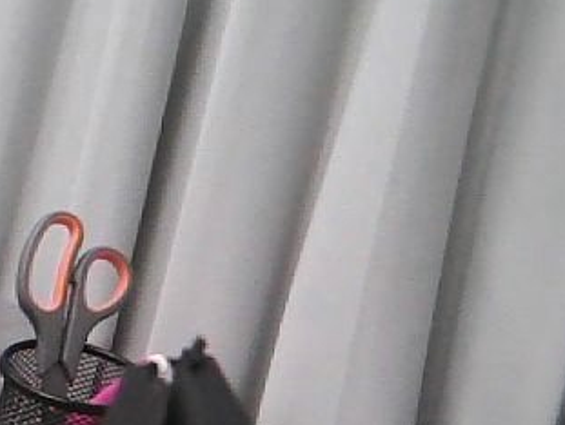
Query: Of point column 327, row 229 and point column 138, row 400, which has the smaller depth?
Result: Point column 138, row 400 is the nearer one.
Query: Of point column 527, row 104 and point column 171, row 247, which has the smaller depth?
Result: Point column 527, row 104 is the nearer one.
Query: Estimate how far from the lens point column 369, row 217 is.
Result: The depth is 27 inches.
